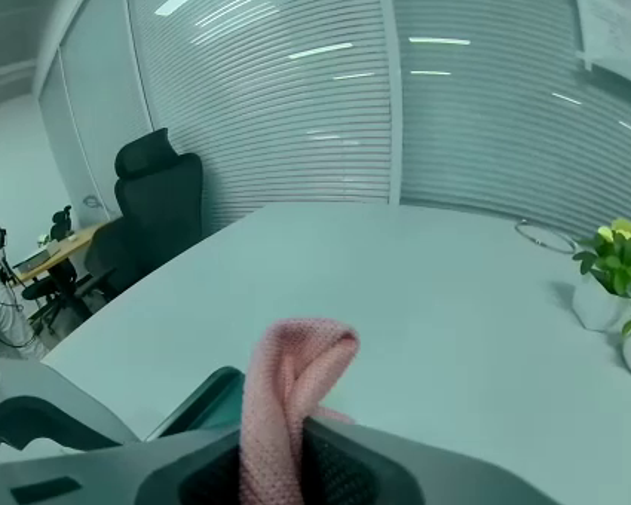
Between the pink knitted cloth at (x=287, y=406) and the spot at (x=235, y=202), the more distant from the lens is the spot at (x=235, y=202).
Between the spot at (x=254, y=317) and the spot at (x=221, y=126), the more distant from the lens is the spot at (x=221, y=126).
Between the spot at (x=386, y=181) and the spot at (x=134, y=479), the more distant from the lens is the spot at (x=386, y=181).
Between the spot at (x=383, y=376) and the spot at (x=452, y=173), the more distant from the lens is the spot at (x=452, y=173).
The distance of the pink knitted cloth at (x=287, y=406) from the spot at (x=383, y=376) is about 14.0 cm.
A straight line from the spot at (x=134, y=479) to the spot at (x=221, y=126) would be 98.4 cm long.
